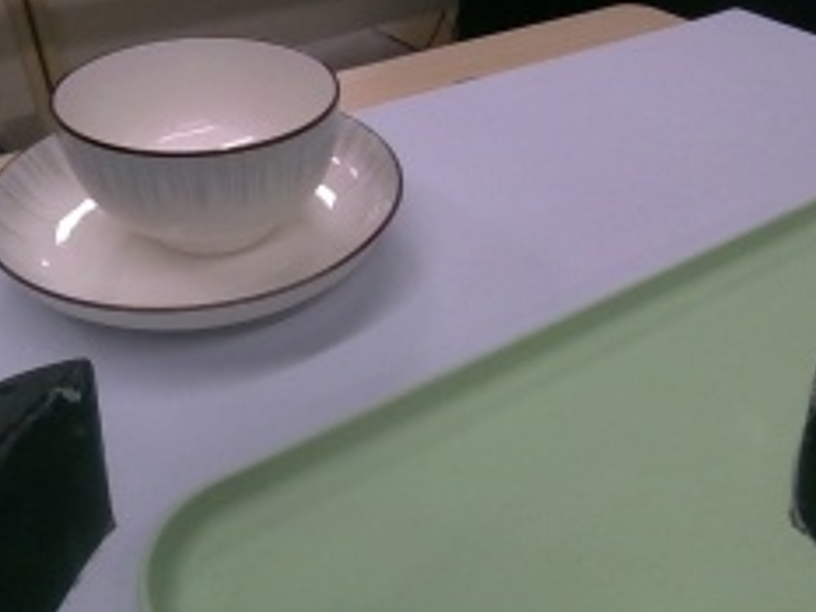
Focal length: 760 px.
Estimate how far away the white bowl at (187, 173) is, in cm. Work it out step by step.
Physical size ~ 9.9 cm
Edge pixels: (64, 146), (330, 146)
Apparent size = 330 - 64 = 266 px
Distance from the camera = focal length * physical size / apparent size = 760 * 9.9 / 266 = 28.3 cm
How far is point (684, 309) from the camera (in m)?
0.314
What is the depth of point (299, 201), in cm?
30.8
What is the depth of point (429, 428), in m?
0.263
